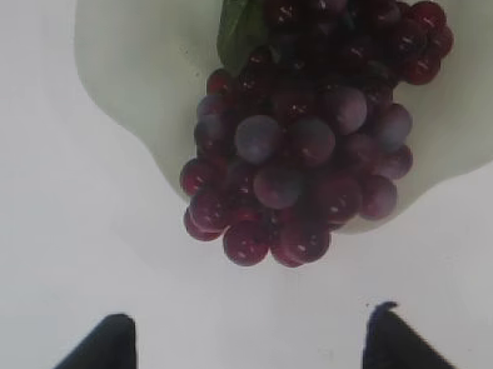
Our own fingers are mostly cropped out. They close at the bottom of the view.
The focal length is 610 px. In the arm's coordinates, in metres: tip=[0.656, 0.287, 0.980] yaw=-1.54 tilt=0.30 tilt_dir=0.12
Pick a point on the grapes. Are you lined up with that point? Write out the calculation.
Grapes: at (307, 126)
Where the gripper would land: (253, 255)
Error right in the image ≈ 0.020 m
Error up in the image ≈ 0.049 m
Image right, in the arm's axes = (cos(yaw), sin(yaw)) = (cos(-1.54), sin(-1.54)) = (0.031, -1.000)
Image up, in the arm's axes = (-sin(yaw), cos(yaw)) = (1.000, 0.031)
Move = error right × image right + error up × image up = 0.020 × (0.031, -1.000) + 0.049 × (1.000, 0.031) = (0.050, -0.018) m
Target = tip + move = (0.656, 0.287) + (0.050, -0.018) = (0.706, 0.269) m
Length of the move = √(0.050² + (-0.018)²) = 0.053 m
Lined up (within 0.02 m)? 0.053 ≥ 0.02, so no
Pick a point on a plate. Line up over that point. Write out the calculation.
Plate: at (125, 28)
Where the gripper would land: (253, 255)
Error right in the image ≈ -0.060 m
Error up in the image ≈ 0.097 m
Image right, in the arm's axes = (cos(yaw), sin(yaw)) = (cos(-1.54), sin(-1.54)) = (0.031, -1.000)
Image up, in the arm's axes = (-sin(yaw), cos(yaw)) = (1.000, 0.031)
Move = error right × image right + error up × image up = -0.060 × (0.031, -1.000) + 0.097 × (1.000, 0.031) = (0.095, 0.063) m
Target = tip + move = (0.656, 0.287) + (0.095, 0.063) = (0.751, 0.350) m
Length of the move = √(0.095² + 0.063²) = 0.114 m
Lined up before the move (within 0.02 m)? 0.114 ≥ 0.02, so no
